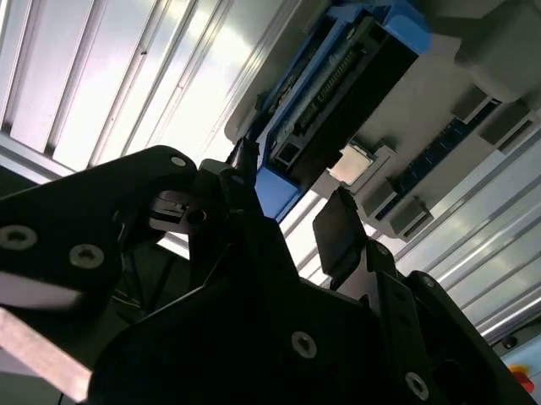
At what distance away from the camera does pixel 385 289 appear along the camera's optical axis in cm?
9.6

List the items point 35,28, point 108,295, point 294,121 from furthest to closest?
point 35,28
point 294,121
point 108,295

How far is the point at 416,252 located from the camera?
0.364 meters

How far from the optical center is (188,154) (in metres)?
0.315

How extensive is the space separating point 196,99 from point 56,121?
0.439 feet

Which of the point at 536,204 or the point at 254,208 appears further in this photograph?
the point at 536,204

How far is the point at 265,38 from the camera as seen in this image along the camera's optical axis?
0.260 m

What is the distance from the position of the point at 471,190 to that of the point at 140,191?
0.326 meters

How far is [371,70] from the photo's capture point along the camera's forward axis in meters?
0.123

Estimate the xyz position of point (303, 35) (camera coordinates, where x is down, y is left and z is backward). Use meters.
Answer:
(-0.124, -0.026, -0.252)

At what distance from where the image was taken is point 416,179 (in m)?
0.285

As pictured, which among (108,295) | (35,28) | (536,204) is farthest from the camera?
(536,204)

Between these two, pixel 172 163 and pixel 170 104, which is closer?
pixel 172 163

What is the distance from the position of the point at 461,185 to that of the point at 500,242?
9.0 cm

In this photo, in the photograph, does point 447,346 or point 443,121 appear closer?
point 447,346

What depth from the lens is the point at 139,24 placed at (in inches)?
10.20

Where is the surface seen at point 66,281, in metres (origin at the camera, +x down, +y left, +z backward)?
(0.015, 0.037, -0.061)

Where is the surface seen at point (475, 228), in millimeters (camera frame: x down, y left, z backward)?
(29, -214, -345)

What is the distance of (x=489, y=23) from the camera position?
5.14 inches

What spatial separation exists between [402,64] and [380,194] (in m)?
0.197

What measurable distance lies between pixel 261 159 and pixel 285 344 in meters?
0.097

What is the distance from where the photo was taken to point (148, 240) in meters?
0.098
